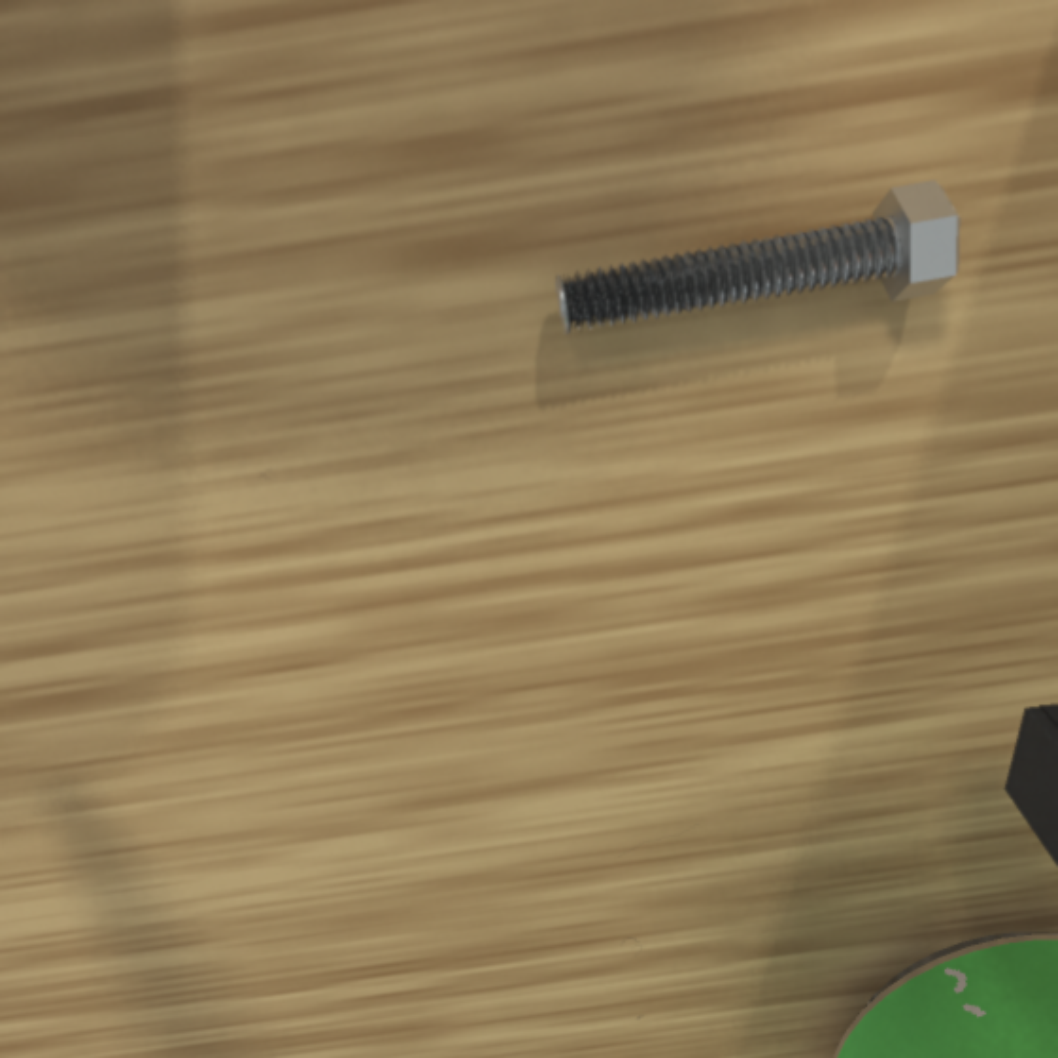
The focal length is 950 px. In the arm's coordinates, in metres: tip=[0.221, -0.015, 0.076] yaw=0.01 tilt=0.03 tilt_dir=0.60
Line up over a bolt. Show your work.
Bolt: at (786, 263)
Going straight down, the gripper lands at: (437, 611)
Offset right in the picture ≈ 0.036 m
Offset up in the picture ≈ 0.041 m
Picture right, in the arm's axes = (cos(yaw), sin(yaw)) = (cos(0.01), sin(0.01)) = (1.000, 0.010)
Picture up, in the arm's axes = (-sin(yaw), cos(yaw)) = (-0.010, 1.000)
Move = offset right * picture right + offset up * picture up = 0.036 * (1.000, 0.010) + 0.041 * (-0.010, 1.000) = (0.036, 0.041) m
New position = tip + move = (0.221, -0.015) + (0.036, 0.041) = (0.257, 0.026) m
Length of the move = sqrt(0.036^2 + 0.041^2) = 0.055 m
Lined up to begin with (within 0.02 m)? 0.055 >= 0.02, so no
